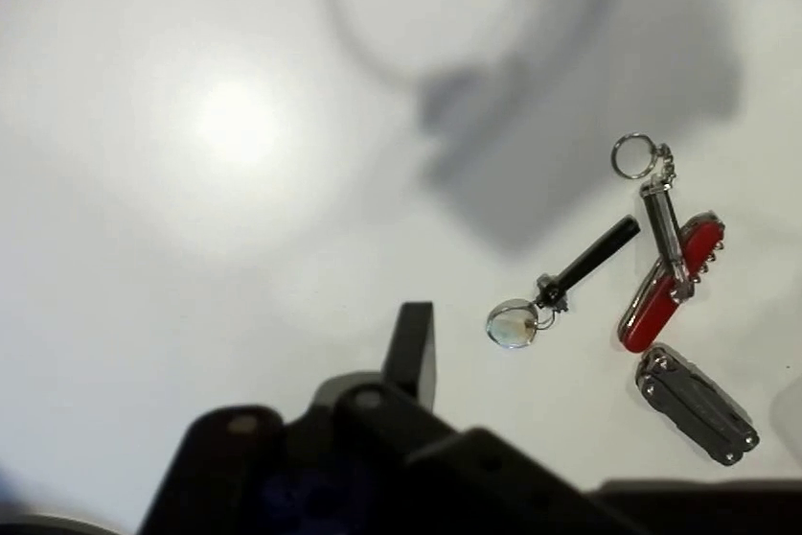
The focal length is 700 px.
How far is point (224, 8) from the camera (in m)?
0.345
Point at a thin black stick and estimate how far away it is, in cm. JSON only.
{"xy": [597, 258], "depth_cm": 41.1}
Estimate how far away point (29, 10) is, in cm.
33.0
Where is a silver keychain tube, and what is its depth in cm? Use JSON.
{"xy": [664, 227], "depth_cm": 40.3}
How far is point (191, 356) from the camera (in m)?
0.389
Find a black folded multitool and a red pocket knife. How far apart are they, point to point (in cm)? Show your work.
Black folded multitool: pixel (697, 405), depth: about 43.0 cm
Red pocket knife: pixel (653, 317), depth: about 41.9 cm
Gap in the image plane: about 6.2 cm
Depth gap = 43.0 - 41.9 = 1.1 cm
Straight-line distance = sqrt(gap in the image plane^2 + depth gap^2) = sqrt(6.2^2 + 1.1^2) = 6.3 cm
